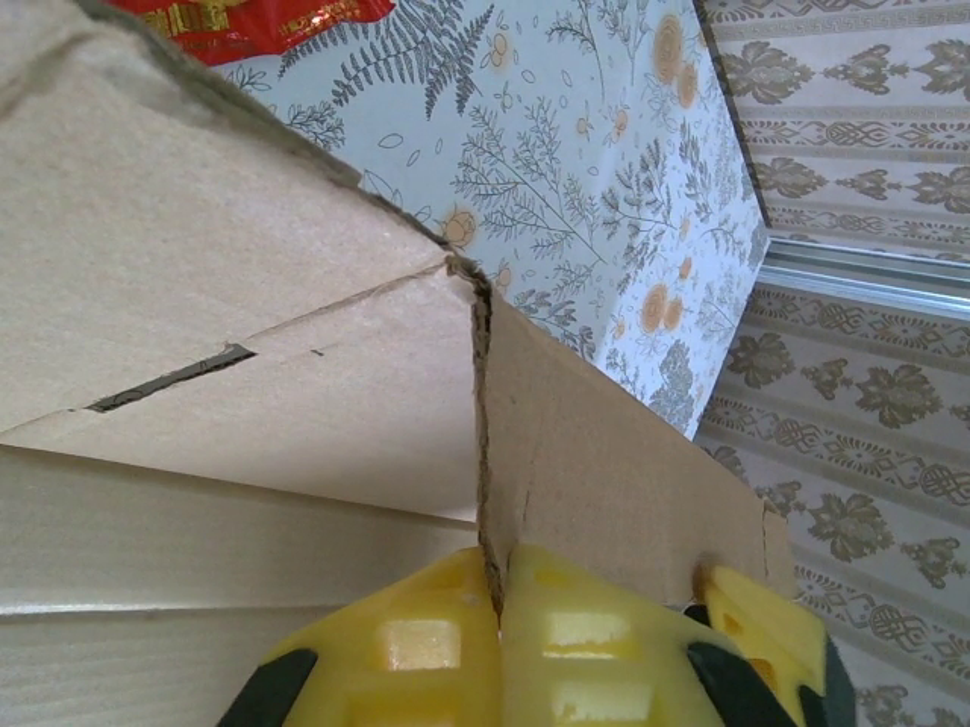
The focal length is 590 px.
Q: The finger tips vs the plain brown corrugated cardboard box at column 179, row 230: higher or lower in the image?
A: Lower.
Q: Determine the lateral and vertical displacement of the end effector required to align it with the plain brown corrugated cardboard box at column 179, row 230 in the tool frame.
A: 4.3 cm left, 5.4 cm up.
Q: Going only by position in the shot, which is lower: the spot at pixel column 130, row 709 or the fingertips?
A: The spot at pixel column 130, row 709.
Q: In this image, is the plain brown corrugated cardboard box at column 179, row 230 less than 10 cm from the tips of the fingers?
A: Yes.
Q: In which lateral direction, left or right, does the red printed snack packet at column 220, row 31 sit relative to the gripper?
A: Left.
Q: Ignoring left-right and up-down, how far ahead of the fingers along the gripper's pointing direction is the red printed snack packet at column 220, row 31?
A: 11.4 cm.
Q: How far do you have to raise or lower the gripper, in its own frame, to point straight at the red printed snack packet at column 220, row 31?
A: 8.4 cm up.
